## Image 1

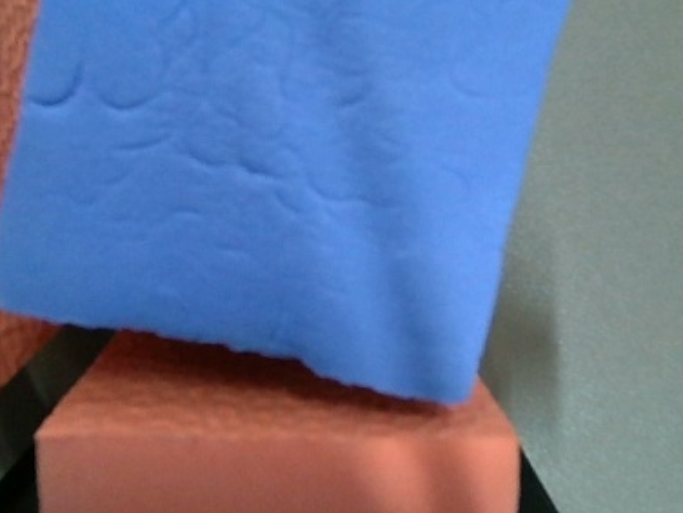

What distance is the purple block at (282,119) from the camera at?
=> Depth: 3.2 inches.
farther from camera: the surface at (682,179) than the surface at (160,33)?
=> Yes
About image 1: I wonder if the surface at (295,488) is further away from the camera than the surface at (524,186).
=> No
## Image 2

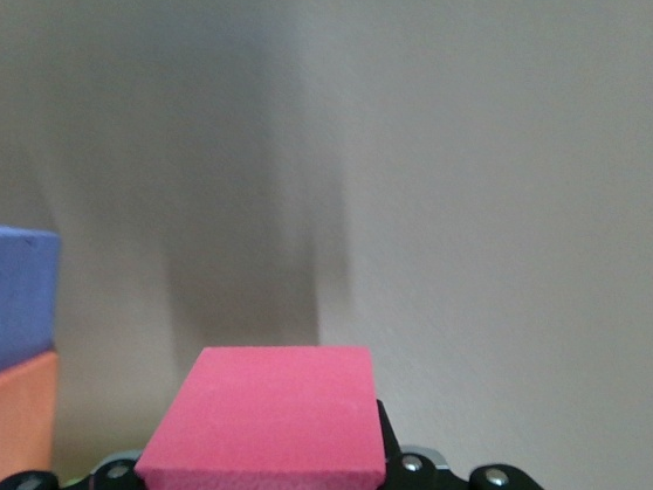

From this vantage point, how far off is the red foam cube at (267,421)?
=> Close to 4.9 inches.
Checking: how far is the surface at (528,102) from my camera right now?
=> Maybe 9.6 inches.
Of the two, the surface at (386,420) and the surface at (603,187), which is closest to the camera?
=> It looks like the surface at (386,420) is nearer.
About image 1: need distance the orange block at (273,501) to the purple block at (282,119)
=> My estimate is 1.9 inches.
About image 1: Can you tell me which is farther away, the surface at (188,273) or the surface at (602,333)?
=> The surface at (602,333) is further away.
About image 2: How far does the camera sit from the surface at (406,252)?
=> Depth: 9.4 inches.
